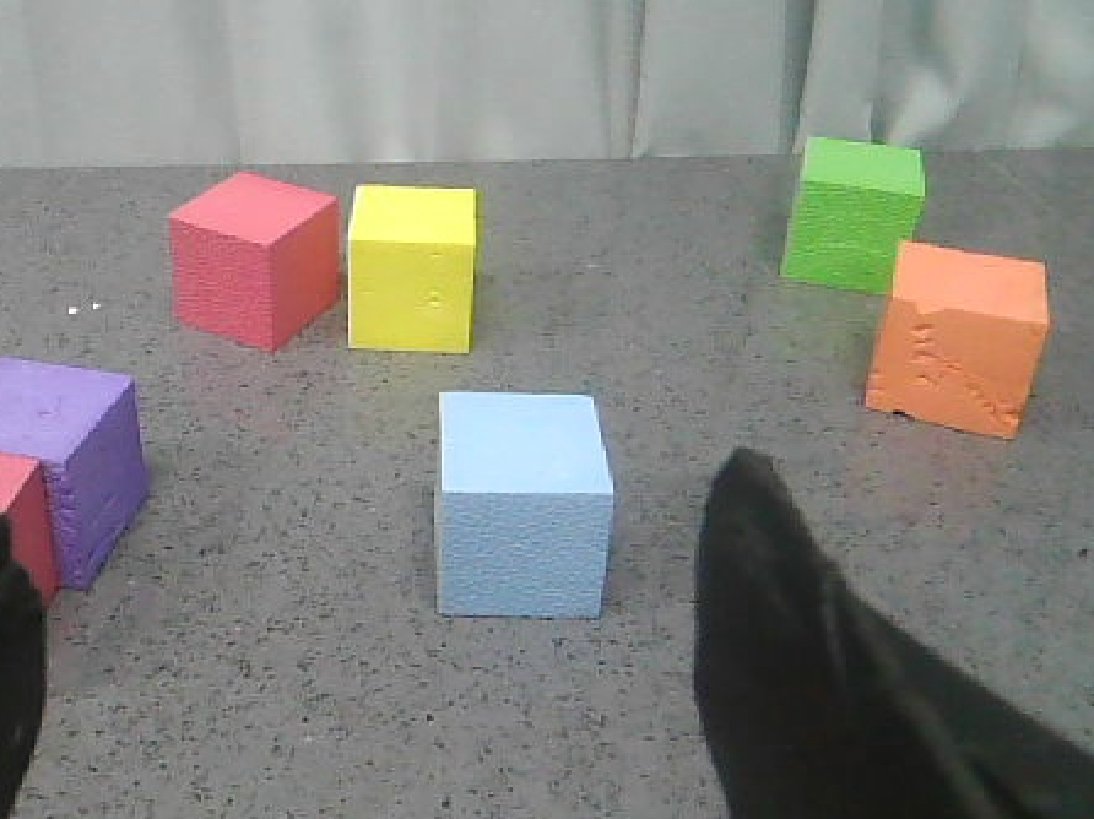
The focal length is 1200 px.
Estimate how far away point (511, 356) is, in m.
0.590
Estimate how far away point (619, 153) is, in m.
0.798
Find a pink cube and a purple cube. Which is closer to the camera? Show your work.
Pink cube: pixel (256, 243), depth ≈ 55.9 cm
Purple cube: pixel (60, 415), depth ≈ 44.2 cm
Comparison: 44.2 < 55.9
Closer: purple cube
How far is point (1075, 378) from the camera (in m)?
0.579
